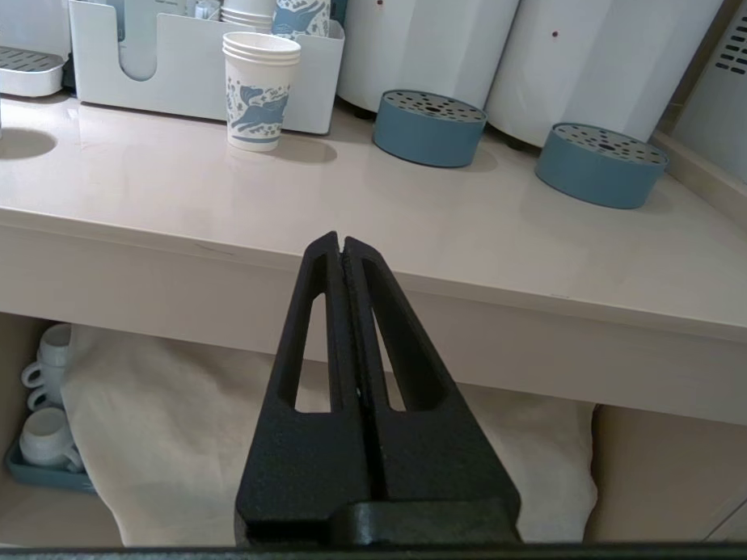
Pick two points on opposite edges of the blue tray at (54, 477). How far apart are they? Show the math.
Real span ≈ 11.5 cm
Edge pixels: (5, 455), (82, 491)
Span in the image = √((82 − 5)² + (491 − 455)²) = 85 px
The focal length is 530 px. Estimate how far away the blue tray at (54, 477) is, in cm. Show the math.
Distance from the camera = focal length × real span ÷ span in the image = 530 × 11.5 ÷ 85 = 71.7 cm
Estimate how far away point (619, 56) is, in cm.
56.6
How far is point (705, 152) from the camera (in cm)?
69.8
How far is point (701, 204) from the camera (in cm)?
59.4
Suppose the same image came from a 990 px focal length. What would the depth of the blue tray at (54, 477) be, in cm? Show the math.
Distance from the camera = focal length × real span ÷ span in the image = 990 × 11.5 ÷ 85 = 133.9 cm
